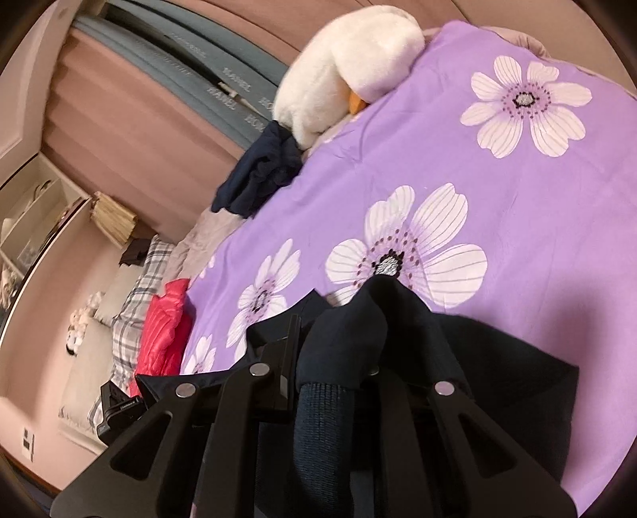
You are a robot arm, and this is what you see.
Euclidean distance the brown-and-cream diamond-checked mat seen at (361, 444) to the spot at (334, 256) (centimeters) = No brown-and-cream diamond-checked mat in this image
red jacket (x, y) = (163, 331)
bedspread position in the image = (478, 167)
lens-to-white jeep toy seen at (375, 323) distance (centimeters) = Not in view
